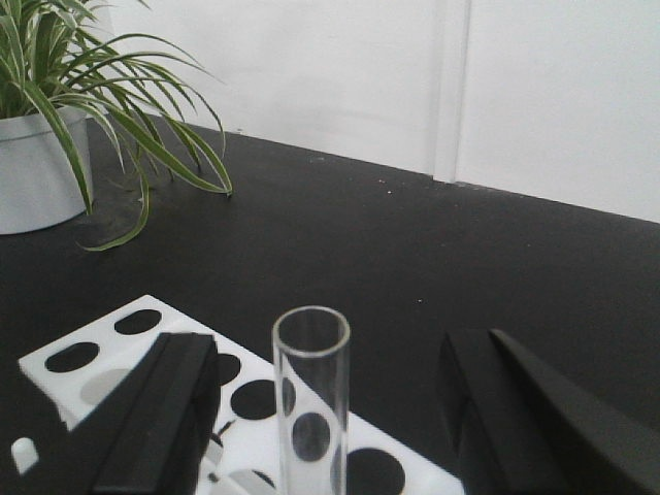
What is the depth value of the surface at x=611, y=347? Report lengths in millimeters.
approximately 385 mm
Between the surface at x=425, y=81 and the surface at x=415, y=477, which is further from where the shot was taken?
the surface at x=425, y=81
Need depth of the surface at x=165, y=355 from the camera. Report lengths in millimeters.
approximately 102 mm
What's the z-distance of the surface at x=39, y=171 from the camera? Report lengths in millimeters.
approximately 553 mm
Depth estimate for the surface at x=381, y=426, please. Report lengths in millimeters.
approximately 325 mm
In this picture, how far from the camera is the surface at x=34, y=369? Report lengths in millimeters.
approximately 236 mm
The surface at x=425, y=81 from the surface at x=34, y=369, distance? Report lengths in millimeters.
approximately 562 mm
